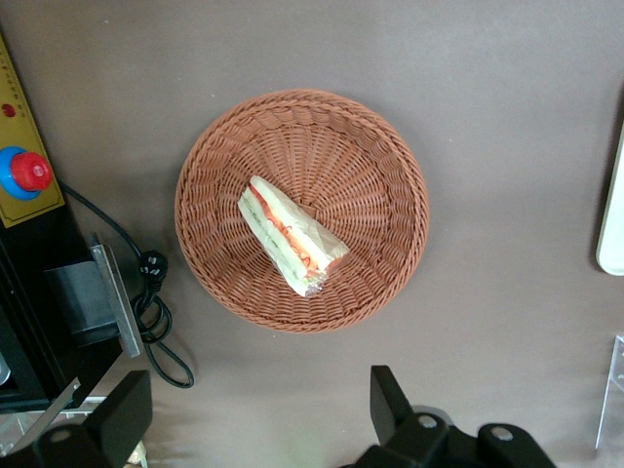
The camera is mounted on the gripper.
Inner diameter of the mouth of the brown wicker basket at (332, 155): 27 cm
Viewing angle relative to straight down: 19°
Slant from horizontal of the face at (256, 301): 47°
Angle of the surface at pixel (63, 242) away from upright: 4°
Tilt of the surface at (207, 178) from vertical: 32°
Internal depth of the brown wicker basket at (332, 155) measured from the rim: 4 cm
